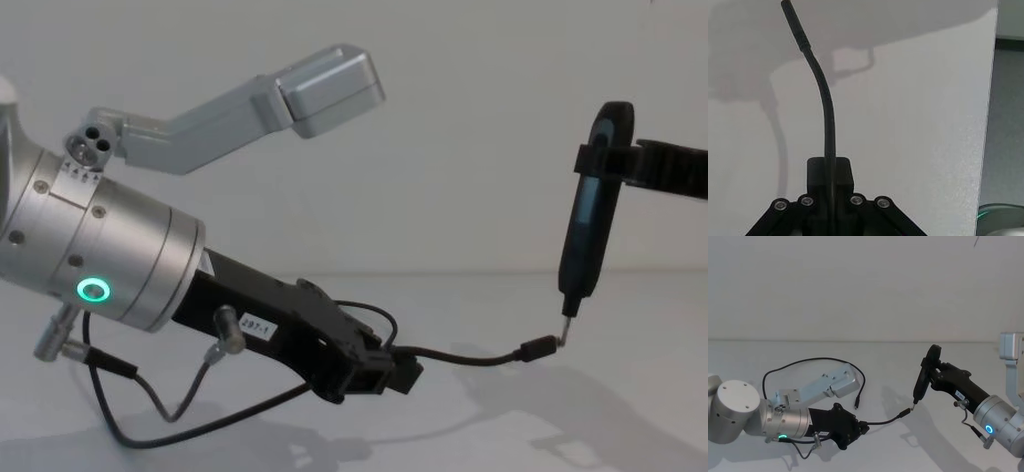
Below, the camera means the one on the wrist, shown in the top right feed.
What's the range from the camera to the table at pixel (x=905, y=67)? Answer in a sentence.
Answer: Seen from the camera, the table at pixel (x=905, y=67) lies at a depth of 28.9 centimeters.
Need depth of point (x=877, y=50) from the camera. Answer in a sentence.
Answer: The distance between the lens and point (x=877, y=50) is 29.7 centimeters.
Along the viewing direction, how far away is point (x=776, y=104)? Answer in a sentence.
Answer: Relative to the camera, point (x=776, y=104) sits at a depth of 25.9 centimeters.
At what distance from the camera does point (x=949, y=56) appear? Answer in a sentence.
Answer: Judging by eye, point (x=949, y=56) is 29.8 centimeters from the camera.
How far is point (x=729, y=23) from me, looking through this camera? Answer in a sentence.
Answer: The distance between the camera and point (x=729, y=23) comes out to 30.0 centimeters.
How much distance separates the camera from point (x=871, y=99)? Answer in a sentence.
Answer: The camera is separated from point (x=871, y=99) by 26.9 centimeters.
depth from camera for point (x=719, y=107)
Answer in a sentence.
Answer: The image puts point (x=719, y=107) at a depth of 25.1 centimeters.
